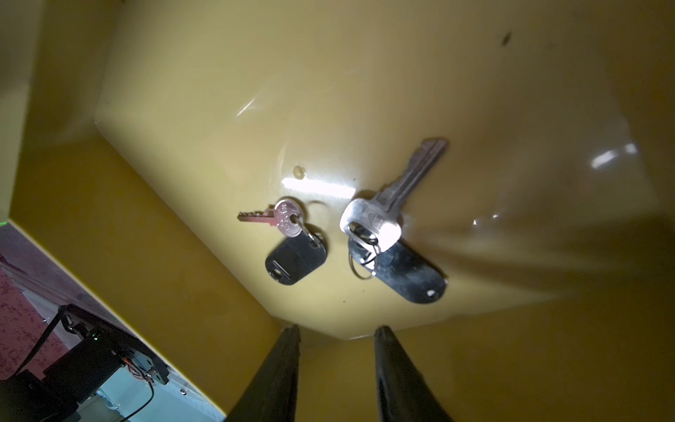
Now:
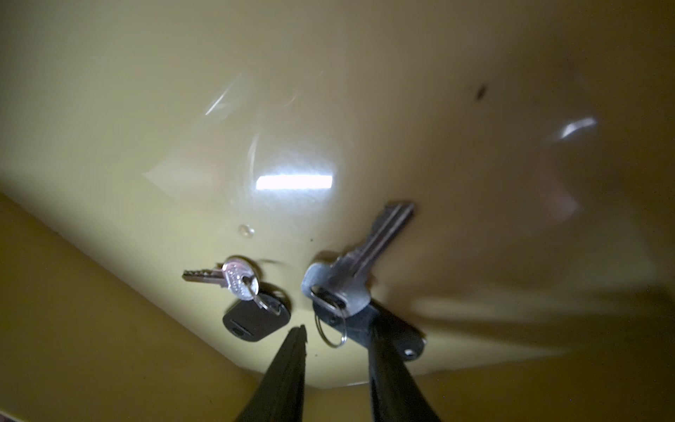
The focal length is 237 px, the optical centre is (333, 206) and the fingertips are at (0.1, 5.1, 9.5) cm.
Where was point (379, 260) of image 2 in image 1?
[411, 195]
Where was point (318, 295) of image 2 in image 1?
[355, 233]
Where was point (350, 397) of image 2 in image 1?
[368, 352]
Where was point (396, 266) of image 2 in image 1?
[425, 203]
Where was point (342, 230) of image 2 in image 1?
[381, 169]
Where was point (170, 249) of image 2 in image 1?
[231, 192]
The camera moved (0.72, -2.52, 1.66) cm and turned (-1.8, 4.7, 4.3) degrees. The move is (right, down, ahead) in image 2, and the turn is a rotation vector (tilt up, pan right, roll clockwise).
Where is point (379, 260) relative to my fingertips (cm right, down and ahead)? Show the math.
Same point in image 1: (411, 195)
Lens distortion: small
Corrected for the turn = (411, 195) rotated by (1.8, -4.7, -4.3) degrees = (389, 183)
Parallax in y = 183 - 260 = -77 px
Pixels from centre = 183 - 206 = -23 px
Depth = (focal length * move down - pixels from centre * move ahead) / parallax = (237 * (-2.52) - (-23) * 1.66) / (-77) = (-597.24 - (-38.18)) / (-77) = -559.06 / (-77) = 7.3 cm
Right of the camera ~ 1.4 cm
Down from the camera ~ 1.5 cm
From the fingertips = (right, down, depth) - fingertips = (1.4, 1.5, 7.3) - (0.1, 5.1, 9.5) = (1.3, -3.6, -2.2) cm
Would closing now pinch that exact spot? no
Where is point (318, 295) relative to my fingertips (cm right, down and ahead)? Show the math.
Same point in image 1: (355, 233)
Lens distortion: small
Corrected for the turn = (355, 233) rotated by (1.8, -4.7, -4.3) degrees = (337, 224)
Parallax in y = 224 - 295 = -71 px
Pixels from centre = 224 - 206 = 18 px
Depth = (focal length * move down - pixels from centre * move ahead) / parallax = (237 * (-2.52) - 18 * 1.66) / (-71) = (-597.24 - 29.88) / (-71) = -627.12 / (-71) = 8.8 cm
Right of the camera ~ -0.5 cm
Down from the camera ~ 3.1 cm
From the fingertips = (right, down, depth) - fingertips = (-0.5, 3.1, 8.8) - (0.1, 5.1, 9.5) = (-0.6, -2.0, -0.7) cm
Would closing now pinch that exact spot? no
